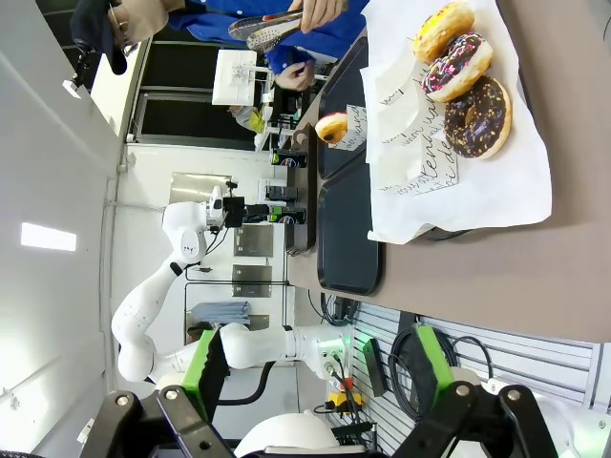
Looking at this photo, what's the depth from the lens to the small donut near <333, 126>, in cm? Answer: ~62.5 cm
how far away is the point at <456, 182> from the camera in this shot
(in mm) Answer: ~382 mm
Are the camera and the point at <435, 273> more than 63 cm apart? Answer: no
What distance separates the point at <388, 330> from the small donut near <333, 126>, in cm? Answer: ~51.7 cm
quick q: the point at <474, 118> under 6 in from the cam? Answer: no
